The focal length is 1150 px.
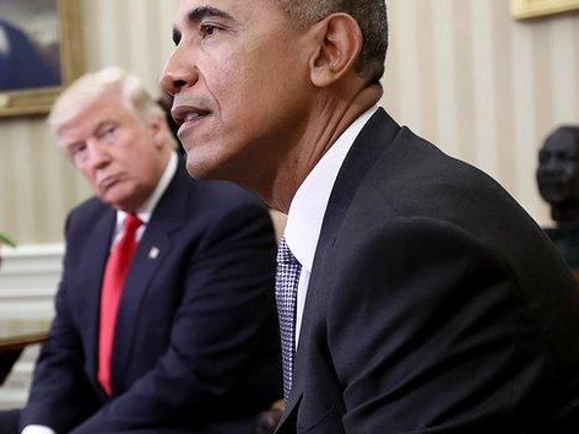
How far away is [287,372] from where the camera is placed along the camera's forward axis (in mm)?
1627

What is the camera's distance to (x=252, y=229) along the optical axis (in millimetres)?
2795

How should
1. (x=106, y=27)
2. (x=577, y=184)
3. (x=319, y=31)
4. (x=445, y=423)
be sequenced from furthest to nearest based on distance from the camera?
1. (x=106, y=27)
2. (x=577, y=184)
3. (x=319, y=31)
4. (x=445, y=423)

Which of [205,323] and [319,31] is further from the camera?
[205,323]

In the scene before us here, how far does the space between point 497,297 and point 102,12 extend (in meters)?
4.74

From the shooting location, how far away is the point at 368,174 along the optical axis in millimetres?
1312

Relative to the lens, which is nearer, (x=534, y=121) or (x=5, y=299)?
(x=534, y=121)

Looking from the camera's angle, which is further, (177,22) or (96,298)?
(96,298)

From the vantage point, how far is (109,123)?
283cm

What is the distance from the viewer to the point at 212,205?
2.81 meters

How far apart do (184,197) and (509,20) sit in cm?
228

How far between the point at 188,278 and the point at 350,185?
4.73ft

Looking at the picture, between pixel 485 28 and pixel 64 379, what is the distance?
2.55 m

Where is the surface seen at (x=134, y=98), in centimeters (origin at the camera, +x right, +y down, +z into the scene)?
(-39, -30, 287)

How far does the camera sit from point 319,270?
130 centimetres

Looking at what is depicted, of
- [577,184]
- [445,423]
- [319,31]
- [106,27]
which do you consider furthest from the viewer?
[106,27]

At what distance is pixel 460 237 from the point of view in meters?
1.11

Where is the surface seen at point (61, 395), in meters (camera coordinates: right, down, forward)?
(-0.58, 0.45, 2.87)

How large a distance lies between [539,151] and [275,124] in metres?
2.83

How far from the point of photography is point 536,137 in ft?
15.2

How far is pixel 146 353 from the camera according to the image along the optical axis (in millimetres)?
2749

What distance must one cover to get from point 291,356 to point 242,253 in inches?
48.4

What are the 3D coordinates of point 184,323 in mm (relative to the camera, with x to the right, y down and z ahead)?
(-246, 249, 2684)
